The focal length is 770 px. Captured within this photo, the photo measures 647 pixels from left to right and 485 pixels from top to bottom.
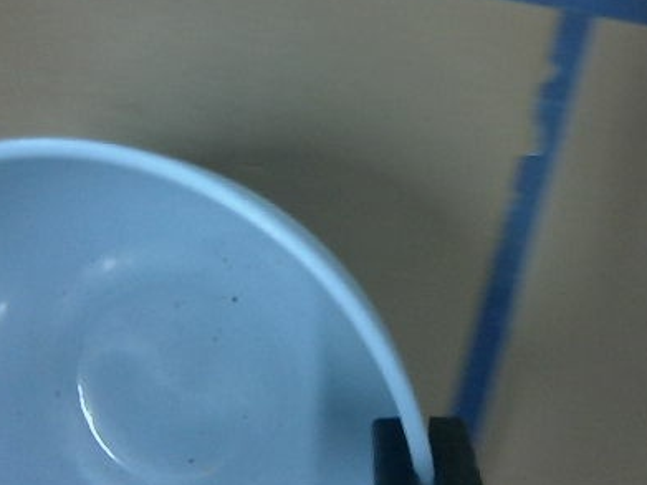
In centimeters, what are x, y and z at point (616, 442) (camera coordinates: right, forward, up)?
(9.0, 23.6, -6.1)

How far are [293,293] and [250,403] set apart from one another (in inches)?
1.30

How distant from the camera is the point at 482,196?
0.753 ft

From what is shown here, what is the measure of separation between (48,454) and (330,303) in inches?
3.27

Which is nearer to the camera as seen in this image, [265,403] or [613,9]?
[265,403]

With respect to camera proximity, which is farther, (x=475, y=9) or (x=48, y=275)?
(x=475, y=9)

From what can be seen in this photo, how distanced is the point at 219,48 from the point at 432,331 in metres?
0.108

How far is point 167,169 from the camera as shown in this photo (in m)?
0.157

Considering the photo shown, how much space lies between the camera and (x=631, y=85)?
222 mm

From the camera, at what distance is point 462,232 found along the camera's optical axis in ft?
0.759

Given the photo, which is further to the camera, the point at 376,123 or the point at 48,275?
the point at 376,123

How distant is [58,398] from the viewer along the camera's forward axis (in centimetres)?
20.3

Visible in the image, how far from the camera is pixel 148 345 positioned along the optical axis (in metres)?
0.203

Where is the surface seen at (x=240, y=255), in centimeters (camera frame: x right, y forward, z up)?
(-2.0, 18.9, -0.3)

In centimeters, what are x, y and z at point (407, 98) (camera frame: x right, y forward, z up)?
(2.5, 22.8, 4.3)

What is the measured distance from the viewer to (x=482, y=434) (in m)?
0.239

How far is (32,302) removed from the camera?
0.193m

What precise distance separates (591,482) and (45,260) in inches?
6.78

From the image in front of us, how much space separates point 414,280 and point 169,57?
10.1cm

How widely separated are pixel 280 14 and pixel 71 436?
13.1 centimetres

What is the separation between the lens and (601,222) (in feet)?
0.747
